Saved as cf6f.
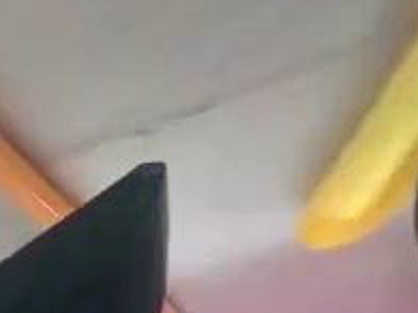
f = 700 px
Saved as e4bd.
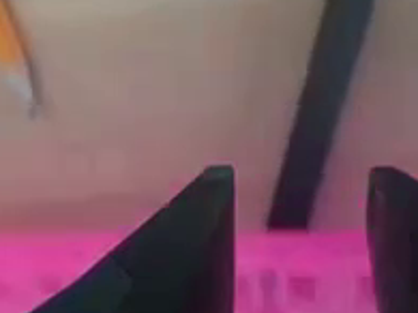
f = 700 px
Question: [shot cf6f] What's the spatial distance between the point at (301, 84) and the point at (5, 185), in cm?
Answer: Approximately 6.8 centimetres

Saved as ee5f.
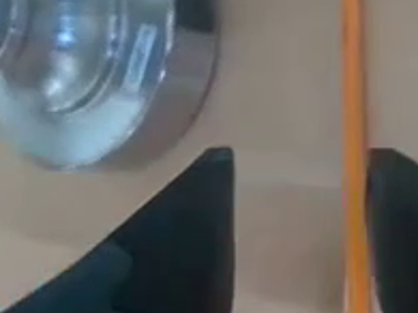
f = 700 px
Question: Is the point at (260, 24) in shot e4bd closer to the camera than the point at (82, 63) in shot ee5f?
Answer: Yes

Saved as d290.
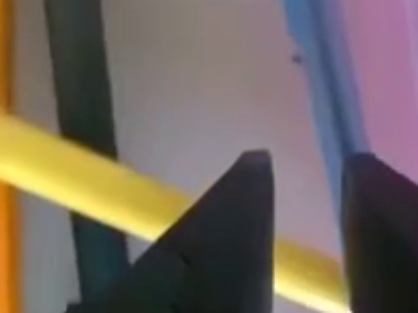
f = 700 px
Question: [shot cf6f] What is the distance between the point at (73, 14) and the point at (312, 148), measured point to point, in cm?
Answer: Approximately 5.8 centimetres

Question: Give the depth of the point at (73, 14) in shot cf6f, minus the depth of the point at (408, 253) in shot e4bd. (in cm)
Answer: 4.8 centimetres

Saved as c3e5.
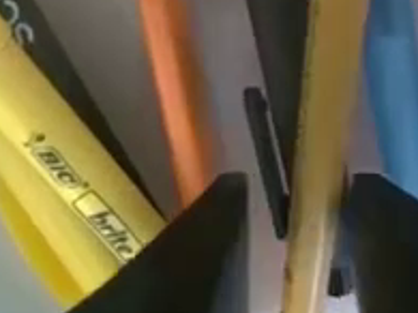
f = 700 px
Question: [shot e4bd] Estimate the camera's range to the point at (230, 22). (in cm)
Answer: Approximately 16.0 centimetres

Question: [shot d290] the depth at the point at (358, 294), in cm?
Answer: Approximately 9.6 centimetres

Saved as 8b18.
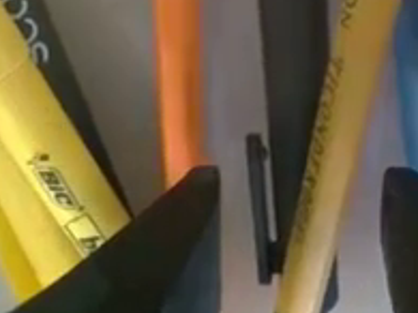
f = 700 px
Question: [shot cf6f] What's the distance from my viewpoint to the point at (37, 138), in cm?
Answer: Approximately 15.1 centimetres

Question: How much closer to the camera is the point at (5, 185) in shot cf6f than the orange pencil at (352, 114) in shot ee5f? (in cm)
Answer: 10.8 centimetres

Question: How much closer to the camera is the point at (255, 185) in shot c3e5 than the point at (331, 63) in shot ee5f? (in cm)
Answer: 15.5 centimetres

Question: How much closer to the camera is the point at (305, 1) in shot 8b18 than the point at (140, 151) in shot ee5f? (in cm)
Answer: 21.7 centimetres

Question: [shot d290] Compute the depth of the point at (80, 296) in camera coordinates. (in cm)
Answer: Approximately 13.6 centimetres

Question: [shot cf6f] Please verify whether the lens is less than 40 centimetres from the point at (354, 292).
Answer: Yes

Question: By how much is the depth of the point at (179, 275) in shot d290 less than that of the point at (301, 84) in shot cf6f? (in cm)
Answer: 7.1 centimetres

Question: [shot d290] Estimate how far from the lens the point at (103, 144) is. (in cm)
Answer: Approximately 12.5 centimetres

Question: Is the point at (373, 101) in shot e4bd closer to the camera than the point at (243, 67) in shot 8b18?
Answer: No

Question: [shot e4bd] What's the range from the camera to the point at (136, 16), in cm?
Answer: Approximately 16.6 centimetres

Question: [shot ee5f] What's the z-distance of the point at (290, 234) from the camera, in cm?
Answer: Approximately 28.2 centimetres

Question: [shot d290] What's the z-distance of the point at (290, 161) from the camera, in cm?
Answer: Approximately 14.1 centimetres

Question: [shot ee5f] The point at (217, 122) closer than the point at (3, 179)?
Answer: Yes

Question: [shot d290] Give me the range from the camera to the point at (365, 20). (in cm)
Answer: Approximately 13.5 centimetres

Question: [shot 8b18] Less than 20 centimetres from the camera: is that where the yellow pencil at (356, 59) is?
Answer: Yes

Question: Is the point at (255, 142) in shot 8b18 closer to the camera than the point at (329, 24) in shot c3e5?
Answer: No

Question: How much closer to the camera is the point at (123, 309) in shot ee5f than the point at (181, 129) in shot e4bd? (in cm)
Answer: 11.3 centimetres

